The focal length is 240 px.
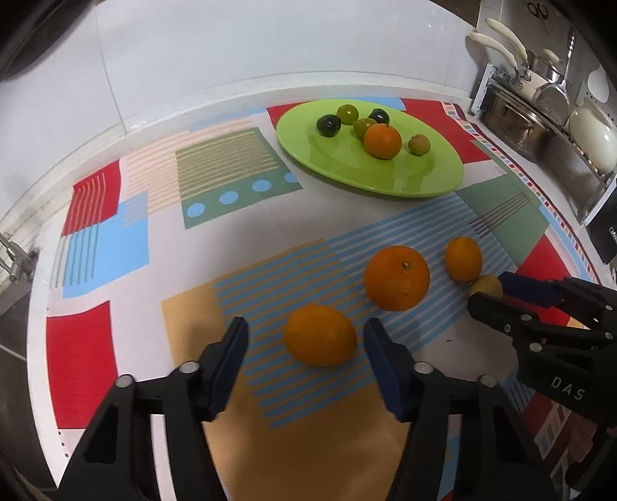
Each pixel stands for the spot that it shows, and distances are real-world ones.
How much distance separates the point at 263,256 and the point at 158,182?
0.511ft

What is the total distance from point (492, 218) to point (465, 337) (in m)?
0.151

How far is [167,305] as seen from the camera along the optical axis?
13.8 cm

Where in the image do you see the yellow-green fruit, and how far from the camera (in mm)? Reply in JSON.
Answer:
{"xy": [486, 286], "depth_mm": 129}

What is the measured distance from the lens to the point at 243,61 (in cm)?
20.9

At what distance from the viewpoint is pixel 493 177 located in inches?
9.67

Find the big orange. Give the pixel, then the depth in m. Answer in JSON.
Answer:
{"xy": [397, 278], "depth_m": 0.121}

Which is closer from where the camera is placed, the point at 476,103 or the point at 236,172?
the point at 236,172

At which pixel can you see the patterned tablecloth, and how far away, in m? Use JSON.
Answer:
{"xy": [270, 231], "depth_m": 0.172}

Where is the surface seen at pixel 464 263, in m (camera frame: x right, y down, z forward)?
(0.110, 0.001, 0.138)

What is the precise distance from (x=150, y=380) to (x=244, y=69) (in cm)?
32.6

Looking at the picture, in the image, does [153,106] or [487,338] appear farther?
[153,106]

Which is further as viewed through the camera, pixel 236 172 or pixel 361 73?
pixel 361 73

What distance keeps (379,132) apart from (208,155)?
0.181m

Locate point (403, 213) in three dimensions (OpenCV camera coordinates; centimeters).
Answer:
(8.4, -4.1, 18.9)

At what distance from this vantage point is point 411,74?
0.301 m

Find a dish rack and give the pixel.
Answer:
(580, 153)

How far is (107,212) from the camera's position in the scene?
182 millimetres

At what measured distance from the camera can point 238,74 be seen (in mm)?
221

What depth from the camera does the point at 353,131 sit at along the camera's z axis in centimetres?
25.3

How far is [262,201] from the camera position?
0.620 ft
